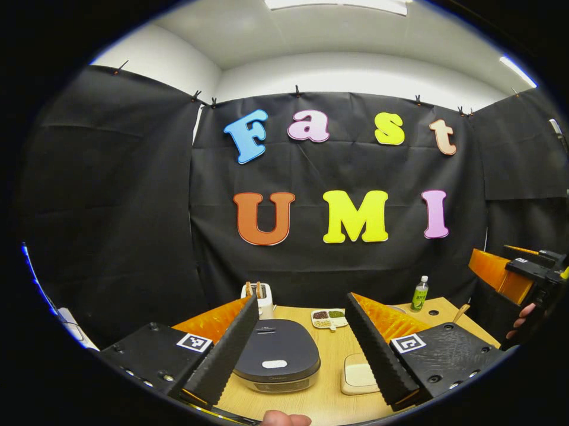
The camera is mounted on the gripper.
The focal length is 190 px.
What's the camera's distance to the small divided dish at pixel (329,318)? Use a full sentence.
In camera coordinates, the small divided dish at pixel (329,318) has a depth of 66.6 centimetres.
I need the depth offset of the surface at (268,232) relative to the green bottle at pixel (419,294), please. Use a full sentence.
The difference in camera distance, the surface at (268,232) minus the green bottle at pixel (419,294), is 35.8 centimetres.
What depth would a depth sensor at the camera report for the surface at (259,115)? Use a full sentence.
The camera sees the surface at (259,115) at a depth of 94.3 centimetres.
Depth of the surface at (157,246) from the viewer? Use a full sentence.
The distance from the camera to the surface at (157,246) comes out to 76.0 centimetres.
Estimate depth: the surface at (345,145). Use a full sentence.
The range from the camera to the surface at (345,145) is 87.0 centimetres.
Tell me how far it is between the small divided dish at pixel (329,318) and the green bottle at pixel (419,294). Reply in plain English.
Straight-line distance, the small divided dish at pixel (329,318) to the green bottle at pixel (419,294): 40.9 centimetres.
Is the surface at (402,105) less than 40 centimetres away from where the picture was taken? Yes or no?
no
